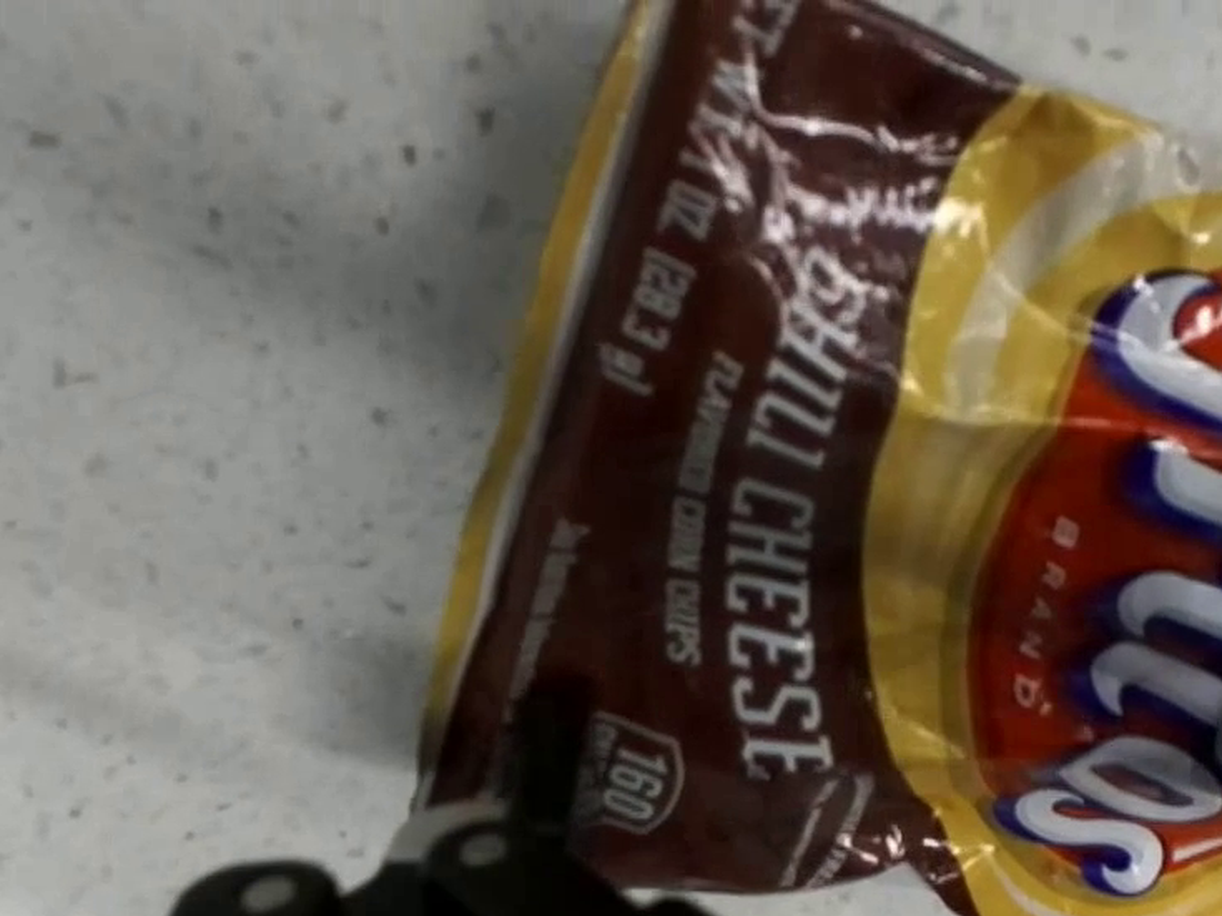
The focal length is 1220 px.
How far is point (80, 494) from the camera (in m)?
0.163
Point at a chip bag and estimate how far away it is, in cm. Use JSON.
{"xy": [1036, 421], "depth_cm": 13.9}
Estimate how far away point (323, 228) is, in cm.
14.4
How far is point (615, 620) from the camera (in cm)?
14.6
